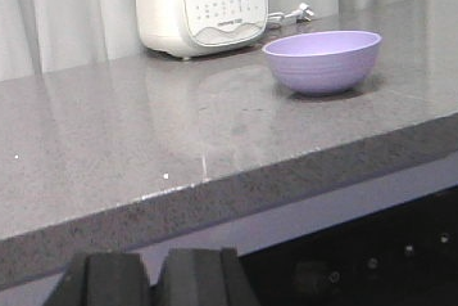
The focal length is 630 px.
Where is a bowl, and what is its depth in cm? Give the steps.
Position in the image: (314, 63)
Endpoints: (268, 63), (373, 63)
Span in pixels = 373 - 268 = 105 px
Real span ≈ 11.8 cm
Depth = focal length · real span / span in pixels = 630 · 11.8 / 105 = 70.8 cm
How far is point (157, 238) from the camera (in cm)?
55.4
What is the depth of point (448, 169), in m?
0.673
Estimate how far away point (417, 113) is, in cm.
65.1
